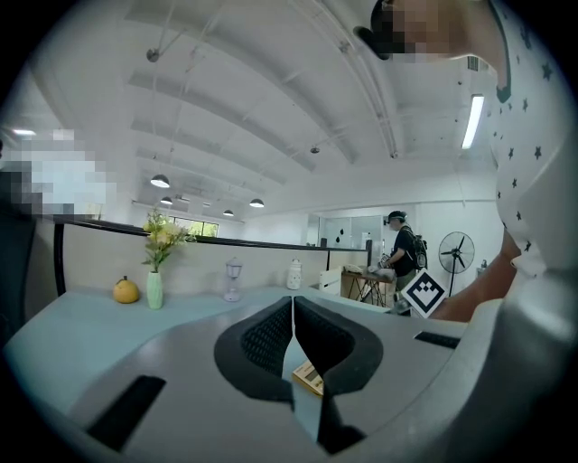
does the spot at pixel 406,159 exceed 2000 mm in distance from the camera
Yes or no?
Yes
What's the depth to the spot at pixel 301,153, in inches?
146.8
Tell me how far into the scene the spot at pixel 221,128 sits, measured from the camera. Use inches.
108.0
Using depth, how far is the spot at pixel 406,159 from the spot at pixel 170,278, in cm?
456.3
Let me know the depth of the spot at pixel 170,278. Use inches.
17.5
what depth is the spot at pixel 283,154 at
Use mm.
3696
